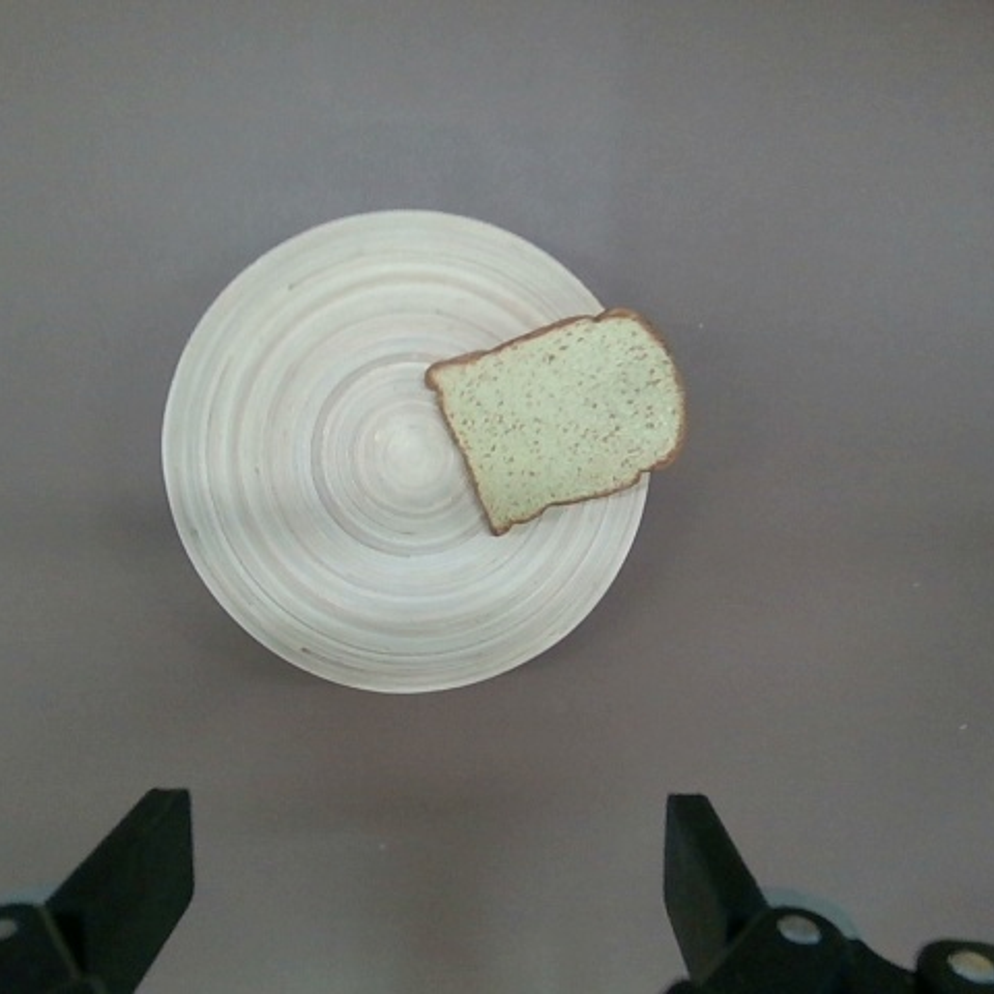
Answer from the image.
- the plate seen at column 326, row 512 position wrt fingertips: Left by 92 mm; up by 27 mm; forward by 361 mm.
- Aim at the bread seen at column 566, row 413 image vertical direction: Up.
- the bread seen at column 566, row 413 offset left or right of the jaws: Right by 60 mm.
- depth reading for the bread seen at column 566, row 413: 489 mm.
